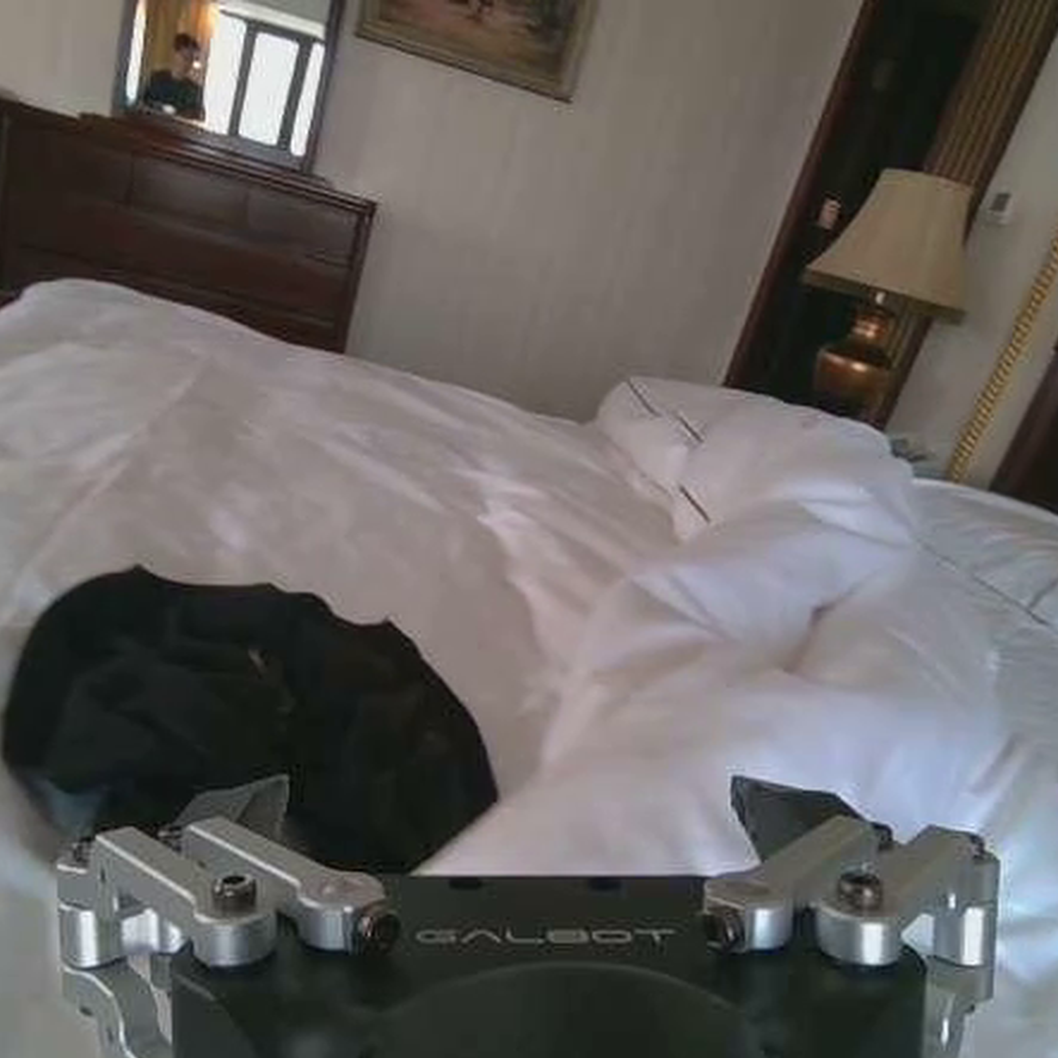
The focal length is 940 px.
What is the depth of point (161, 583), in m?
0.621
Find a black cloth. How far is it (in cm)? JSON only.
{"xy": [161, 691], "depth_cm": 46.0}
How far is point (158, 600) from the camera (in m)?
0.609
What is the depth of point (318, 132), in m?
3.249
